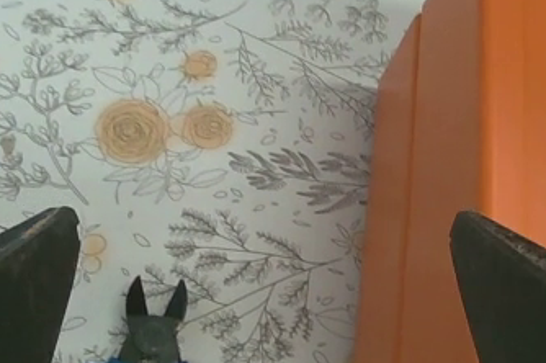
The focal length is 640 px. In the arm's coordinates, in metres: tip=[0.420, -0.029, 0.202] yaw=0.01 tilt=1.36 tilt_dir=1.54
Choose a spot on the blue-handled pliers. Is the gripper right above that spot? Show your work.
Blue-handled pliers: at (149, 347)
Going straight down, the gripper lands at: (208, 356)
Offset right in the picture ≈ -0.028 m
Offset up in the picture ≈ 0.000 m
Picture right, in the arm's axes = (cos(yaw), sin(yaw)) = (cos(0.01), sin(0.01)) = (1.000, 0.010)
Picture up, in the arm's axes = (-sin(yaw), cos(yaw)) = (-0.010, 1.000)
Move = offset right × picture right + offset up × picture up = -0.028 × (1.000, 0.010) + 0.000 × (-0.010, 1.000) = (-0.028, 0.000) m
Target = tip + move = (0.420, -0.029) + (-0.028, 0.000) = (0.392, -0.029) m
Length of the move = √((-0.028)² + 0.000²) = 0.028 m
Lined up (within 0.02 m)? 0.028 ≥ 0.02, so no
